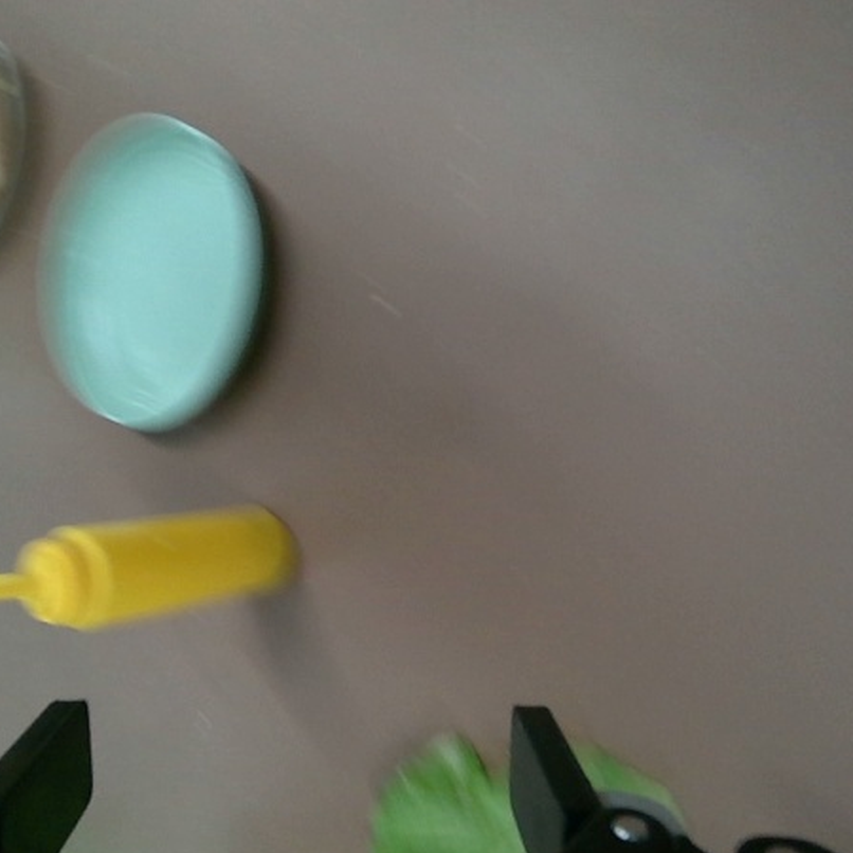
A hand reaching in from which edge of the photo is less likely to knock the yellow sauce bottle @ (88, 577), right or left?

Right.

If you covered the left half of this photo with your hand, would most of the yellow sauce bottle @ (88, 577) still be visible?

No.

